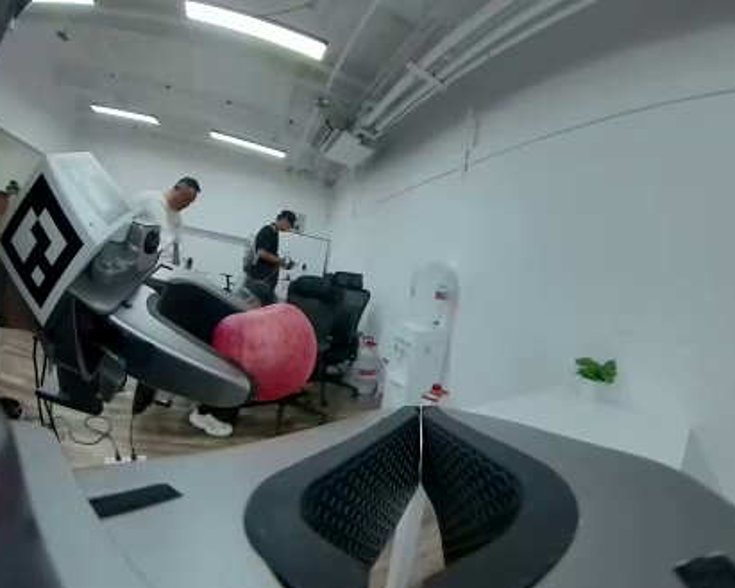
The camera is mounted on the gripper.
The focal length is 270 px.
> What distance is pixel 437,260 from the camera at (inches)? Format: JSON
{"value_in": 83.2}
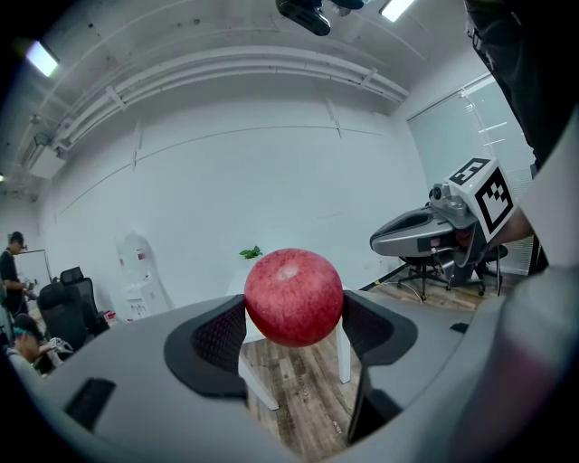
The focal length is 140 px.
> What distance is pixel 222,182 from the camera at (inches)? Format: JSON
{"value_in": 46.4}
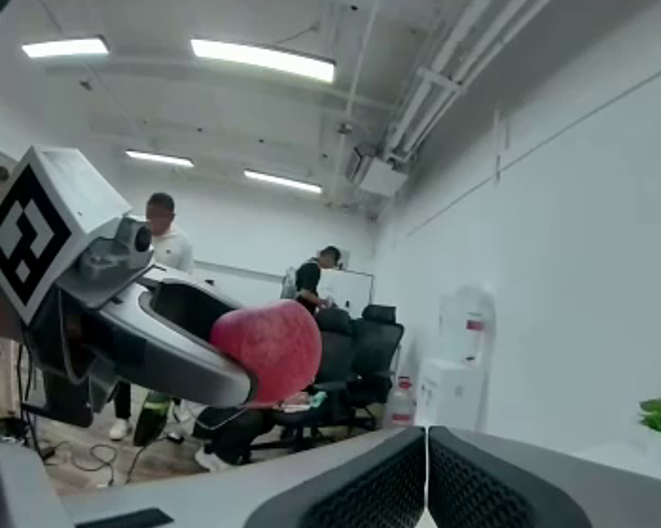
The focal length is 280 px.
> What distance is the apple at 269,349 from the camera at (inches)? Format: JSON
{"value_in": 6.7}
